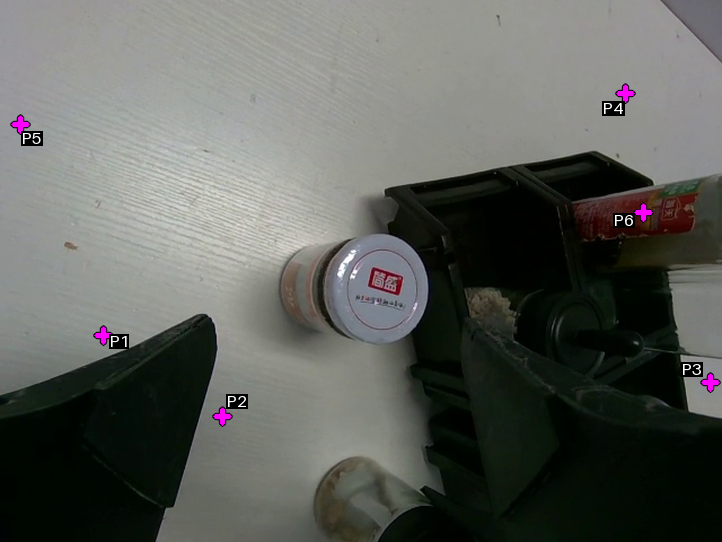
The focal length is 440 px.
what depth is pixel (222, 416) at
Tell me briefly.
296 mm, roughly.

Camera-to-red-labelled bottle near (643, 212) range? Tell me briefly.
305 mm, roughly.

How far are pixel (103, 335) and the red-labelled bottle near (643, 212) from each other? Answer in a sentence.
My estimate is 364 mm.

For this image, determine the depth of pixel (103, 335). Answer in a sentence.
I'd say 266 mm.

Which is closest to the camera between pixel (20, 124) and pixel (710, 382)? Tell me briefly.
Should be pixel (20, 124).

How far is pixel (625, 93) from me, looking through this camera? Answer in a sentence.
Pixel (625, 93) sits about 497 mm away.

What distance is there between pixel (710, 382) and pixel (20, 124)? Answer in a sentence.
I get 761 mm.

